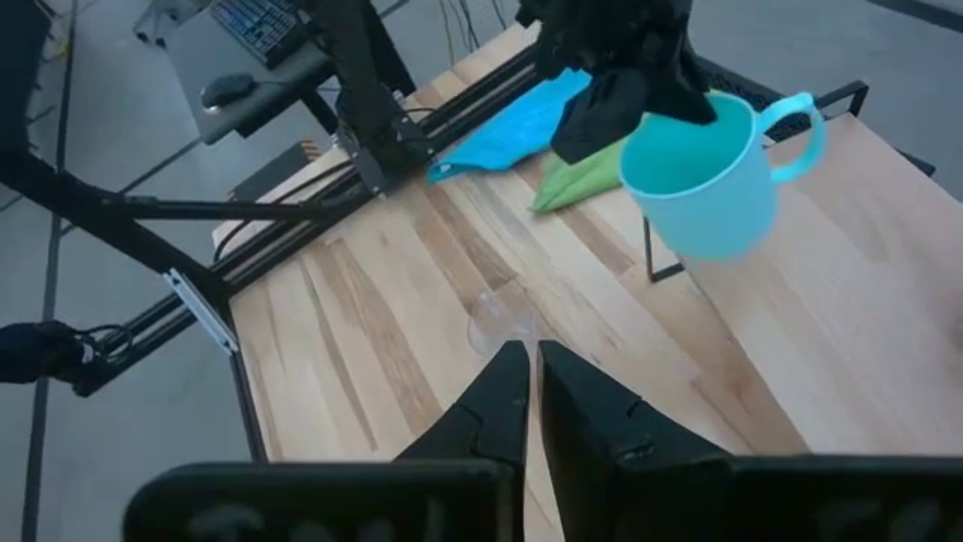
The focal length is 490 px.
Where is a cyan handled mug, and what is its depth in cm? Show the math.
Location: (703, 196)
Opposite edges: (639, 203), (824, 141)
Size in the image = sqrt((824 - 639)^2 + (203 - 141)^2) = 195 px
Physical size: about 12.6 cm
Distance = focal length * physical size / size in the image = 490 * 12.6 / 195 = 31.7 cm
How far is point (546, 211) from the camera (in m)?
0.68
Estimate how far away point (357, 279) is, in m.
0.74
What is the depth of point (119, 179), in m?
3.06
